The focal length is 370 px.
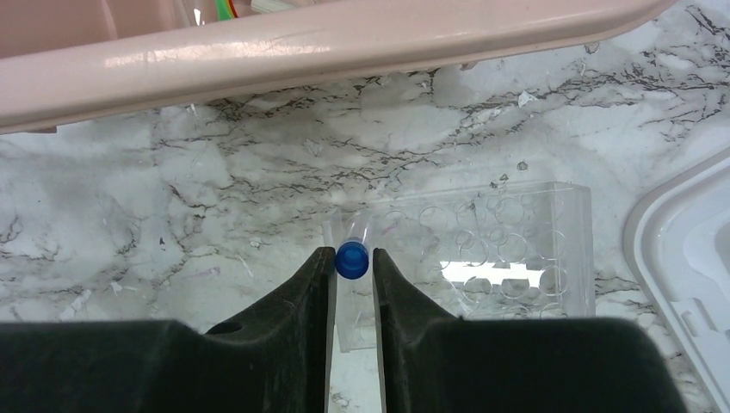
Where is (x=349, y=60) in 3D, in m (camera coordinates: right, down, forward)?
(-0.003, -0.029, 0.072)

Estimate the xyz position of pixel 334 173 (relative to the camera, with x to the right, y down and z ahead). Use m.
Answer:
(-0.019, -0.021, 0.220)

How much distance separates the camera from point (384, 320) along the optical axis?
80mm

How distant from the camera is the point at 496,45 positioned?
0.07 m

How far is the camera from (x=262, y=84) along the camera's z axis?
3.05 inches

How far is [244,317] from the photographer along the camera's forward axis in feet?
0.27

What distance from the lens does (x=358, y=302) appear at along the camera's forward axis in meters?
0.23

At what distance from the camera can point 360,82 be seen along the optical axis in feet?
0.69

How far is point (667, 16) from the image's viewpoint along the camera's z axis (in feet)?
0.64

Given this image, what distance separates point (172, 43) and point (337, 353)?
20.9 cm

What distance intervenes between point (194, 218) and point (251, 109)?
7.6cm

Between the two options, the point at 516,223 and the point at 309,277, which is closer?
the point at 309,277

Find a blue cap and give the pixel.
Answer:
(352, 259)

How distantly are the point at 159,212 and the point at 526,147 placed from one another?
0.733ft

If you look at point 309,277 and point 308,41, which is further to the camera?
point 309,277

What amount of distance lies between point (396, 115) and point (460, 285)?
0.11m

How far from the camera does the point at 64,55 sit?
7.4cm

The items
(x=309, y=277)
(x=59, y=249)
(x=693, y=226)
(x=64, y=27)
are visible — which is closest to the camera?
(x=309, y=277)
